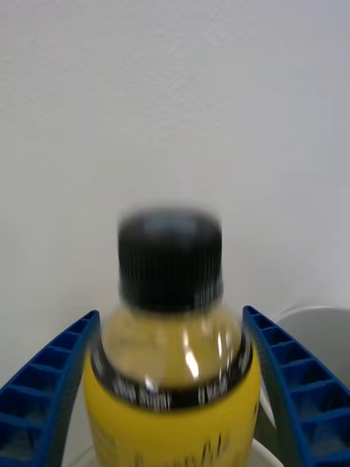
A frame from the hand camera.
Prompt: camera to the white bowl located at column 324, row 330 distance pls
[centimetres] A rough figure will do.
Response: 36 cm

